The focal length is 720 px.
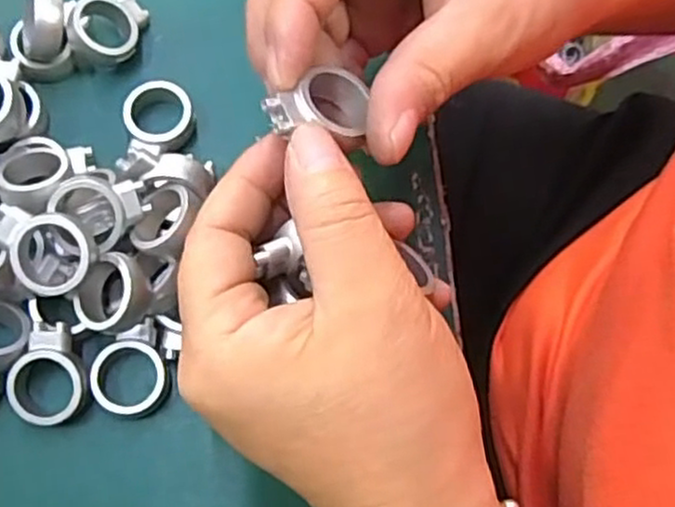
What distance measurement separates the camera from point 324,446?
0.171 m

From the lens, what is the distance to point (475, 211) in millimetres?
405

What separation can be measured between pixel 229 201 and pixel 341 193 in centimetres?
3.2

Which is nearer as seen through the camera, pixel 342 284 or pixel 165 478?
pixel 342 284

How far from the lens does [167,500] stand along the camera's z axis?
0.233 meters

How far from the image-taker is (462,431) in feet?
0.588

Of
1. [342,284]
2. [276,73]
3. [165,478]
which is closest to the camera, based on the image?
[342,284]

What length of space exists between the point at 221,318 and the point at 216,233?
0.024 m

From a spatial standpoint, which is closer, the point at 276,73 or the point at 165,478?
the point at 276,73

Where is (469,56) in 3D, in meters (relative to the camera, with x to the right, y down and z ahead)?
(0.036, -0.055, 0.213)

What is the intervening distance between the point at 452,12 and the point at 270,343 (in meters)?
0.109

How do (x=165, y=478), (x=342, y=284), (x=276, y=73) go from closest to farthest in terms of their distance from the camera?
(x=342, y=284) → (x=276, y=73) → (x=165, y=478)

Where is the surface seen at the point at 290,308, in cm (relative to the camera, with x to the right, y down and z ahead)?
(-1.3, 1.4, 18.6)

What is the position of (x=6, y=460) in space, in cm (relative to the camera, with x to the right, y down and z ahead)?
(-11.2, 7.0, 22.8)

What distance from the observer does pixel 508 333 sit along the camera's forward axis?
14.01 inches

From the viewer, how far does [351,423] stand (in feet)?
0.557

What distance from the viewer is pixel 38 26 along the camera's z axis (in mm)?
255

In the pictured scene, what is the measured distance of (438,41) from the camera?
210 millimetres

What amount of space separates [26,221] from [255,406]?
102 mm

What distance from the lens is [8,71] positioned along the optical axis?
256mm

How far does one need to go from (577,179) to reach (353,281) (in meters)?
0.247

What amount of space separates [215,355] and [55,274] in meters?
0.089
